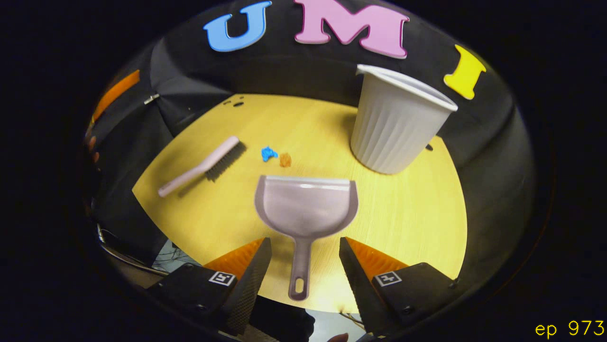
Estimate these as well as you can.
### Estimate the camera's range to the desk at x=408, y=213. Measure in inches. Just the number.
11.0

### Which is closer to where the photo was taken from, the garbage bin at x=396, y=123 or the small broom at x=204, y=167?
garbage bin

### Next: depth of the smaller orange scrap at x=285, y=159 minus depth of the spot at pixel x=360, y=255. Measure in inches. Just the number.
10.8

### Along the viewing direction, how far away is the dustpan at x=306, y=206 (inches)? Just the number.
12.0

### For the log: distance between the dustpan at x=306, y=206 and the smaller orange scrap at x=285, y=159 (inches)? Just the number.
5.8

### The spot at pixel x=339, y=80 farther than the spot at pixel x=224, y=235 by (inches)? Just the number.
9.5

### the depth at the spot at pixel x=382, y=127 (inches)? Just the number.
9.9

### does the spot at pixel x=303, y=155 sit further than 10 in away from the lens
yes

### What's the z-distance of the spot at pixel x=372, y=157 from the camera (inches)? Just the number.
13.0

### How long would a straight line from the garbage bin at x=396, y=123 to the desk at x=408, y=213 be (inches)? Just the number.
8.9

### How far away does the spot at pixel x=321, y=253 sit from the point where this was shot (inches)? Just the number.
9.4

